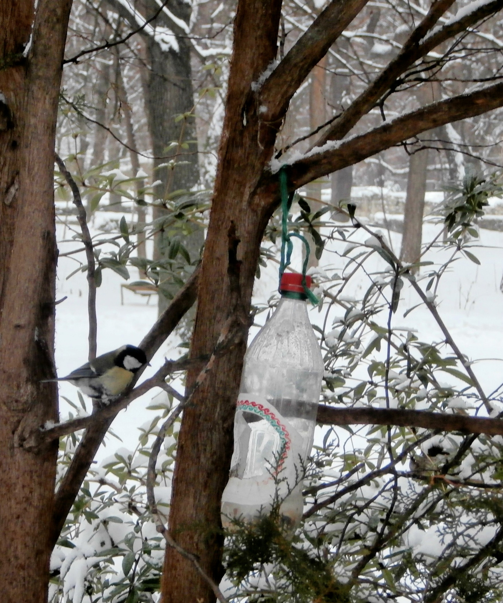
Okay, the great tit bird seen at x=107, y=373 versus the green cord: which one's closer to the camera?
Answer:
The green cord is nearer.
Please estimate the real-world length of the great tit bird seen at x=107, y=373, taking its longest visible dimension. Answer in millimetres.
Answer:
Around 146 millimetres, longest side.
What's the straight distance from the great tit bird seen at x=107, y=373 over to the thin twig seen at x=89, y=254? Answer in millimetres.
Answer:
About 238 millimetres apart.
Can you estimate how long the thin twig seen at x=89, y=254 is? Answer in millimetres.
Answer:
Looks like 273 millimetres.
